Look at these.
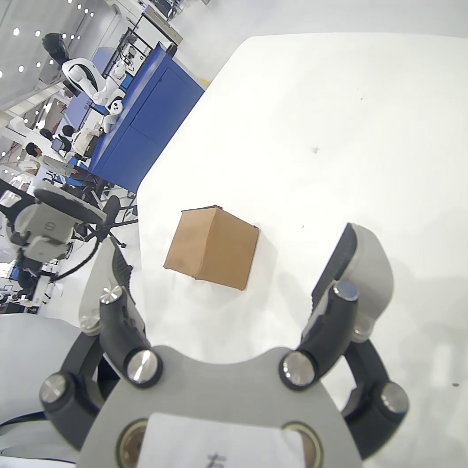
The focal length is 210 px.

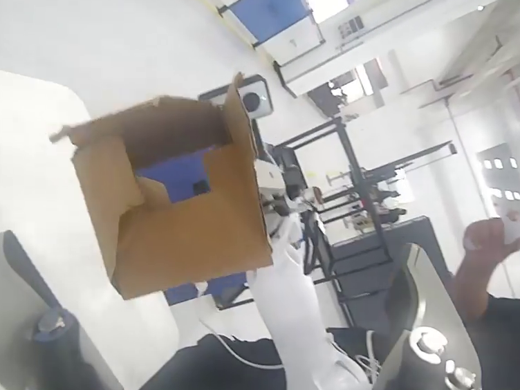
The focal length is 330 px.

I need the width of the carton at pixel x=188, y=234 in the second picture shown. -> About 8.6 cm, judging by the image.
